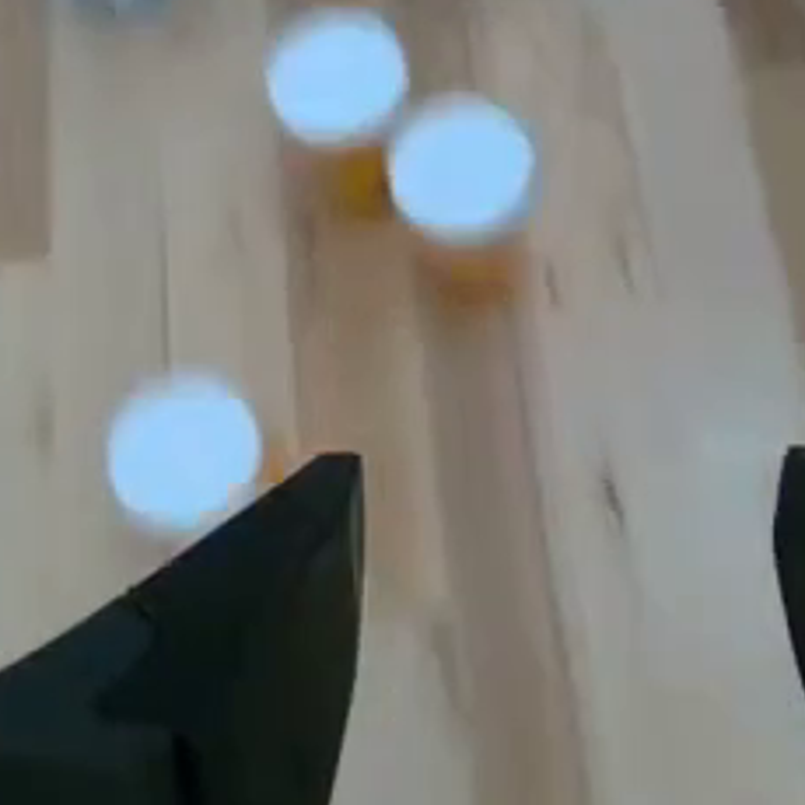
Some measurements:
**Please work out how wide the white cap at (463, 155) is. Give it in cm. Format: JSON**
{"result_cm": 4.9}

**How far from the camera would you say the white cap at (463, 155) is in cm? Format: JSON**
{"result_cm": 35.2}

